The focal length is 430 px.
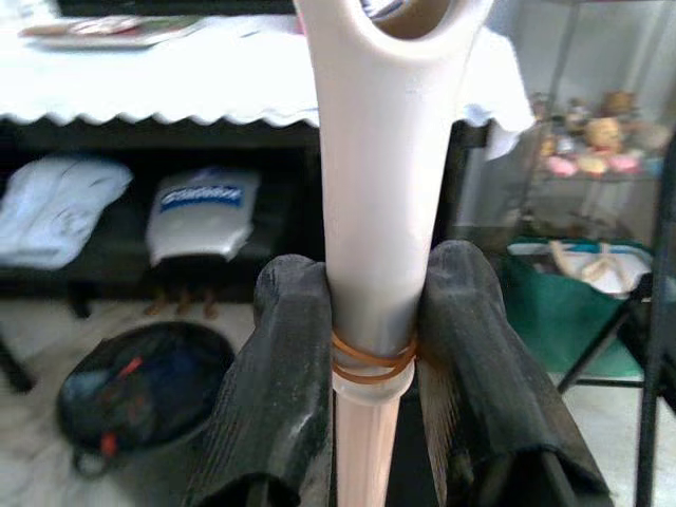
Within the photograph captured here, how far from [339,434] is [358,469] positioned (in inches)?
0.93

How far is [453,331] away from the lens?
2.82 inches

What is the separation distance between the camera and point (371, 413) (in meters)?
0.108

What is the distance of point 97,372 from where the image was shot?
29.67 inches

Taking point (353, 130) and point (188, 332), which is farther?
point (188, 332)

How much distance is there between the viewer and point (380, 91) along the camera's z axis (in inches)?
2.43

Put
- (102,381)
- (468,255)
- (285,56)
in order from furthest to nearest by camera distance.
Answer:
1. (102,381)
2. (285,56)
3. (468,255)

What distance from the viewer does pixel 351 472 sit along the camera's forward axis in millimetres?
132

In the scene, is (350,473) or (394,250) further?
(350,473)

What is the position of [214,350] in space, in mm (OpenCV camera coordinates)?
(-238, 191, 816)

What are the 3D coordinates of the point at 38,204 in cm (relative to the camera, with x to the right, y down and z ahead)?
(-52.0, -7.7, 74.1)

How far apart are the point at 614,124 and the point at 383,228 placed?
1.198 m

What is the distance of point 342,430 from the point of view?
4.48 inches

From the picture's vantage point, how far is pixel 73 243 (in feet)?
2.359

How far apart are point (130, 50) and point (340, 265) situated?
2.256 feet

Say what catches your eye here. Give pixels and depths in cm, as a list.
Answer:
- broom handle (374, 212): 7.3 cm

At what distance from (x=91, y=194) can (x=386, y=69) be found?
85.4cm

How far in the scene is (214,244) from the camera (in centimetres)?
69.9
